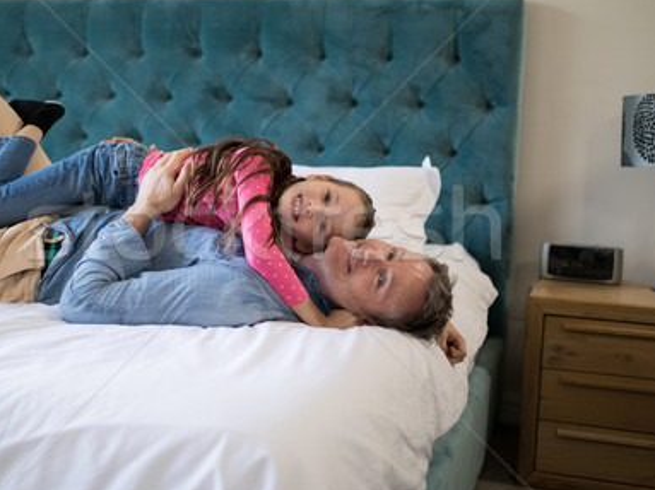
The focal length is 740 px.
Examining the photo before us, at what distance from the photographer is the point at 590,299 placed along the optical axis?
6.88 ft

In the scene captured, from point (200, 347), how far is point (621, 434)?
4.59 ft

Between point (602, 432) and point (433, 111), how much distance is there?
1116mm

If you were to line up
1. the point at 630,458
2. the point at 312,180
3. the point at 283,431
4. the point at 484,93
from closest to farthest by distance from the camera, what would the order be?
the point at 283,431, the point at 312,180, the point at 630,458, the point at 484,93

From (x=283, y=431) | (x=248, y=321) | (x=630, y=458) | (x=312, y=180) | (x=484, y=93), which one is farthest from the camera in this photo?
(x=484, y=93)

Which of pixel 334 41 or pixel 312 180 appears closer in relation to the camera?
pixel 312 180

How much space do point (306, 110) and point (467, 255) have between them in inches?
29.2

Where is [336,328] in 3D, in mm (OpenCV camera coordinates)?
(14, 152, 1352)

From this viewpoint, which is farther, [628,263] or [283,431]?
[628,263]

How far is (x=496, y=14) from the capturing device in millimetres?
2433

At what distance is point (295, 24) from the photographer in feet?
8.41

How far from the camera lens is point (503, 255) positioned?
247cm

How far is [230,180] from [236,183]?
0.07ft

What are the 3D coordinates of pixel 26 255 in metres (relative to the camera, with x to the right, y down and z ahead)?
(-0.67, 0.02, 1.60)

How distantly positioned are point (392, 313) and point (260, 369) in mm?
414

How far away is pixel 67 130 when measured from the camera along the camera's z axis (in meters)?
2.73

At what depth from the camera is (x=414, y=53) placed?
2.50 m

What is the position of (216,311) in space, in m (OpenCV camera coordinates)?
(-0.20, 0.12, 1.34)

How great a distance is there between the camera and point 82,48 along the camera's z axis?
108 inches

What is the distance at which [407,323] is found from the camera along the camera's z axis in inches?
55.3

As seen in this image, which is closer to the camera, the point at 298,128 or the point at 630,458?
the point at 630,458

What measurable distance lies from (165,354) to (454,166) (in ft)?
5.24

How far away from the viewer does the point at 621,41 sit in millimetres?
2481
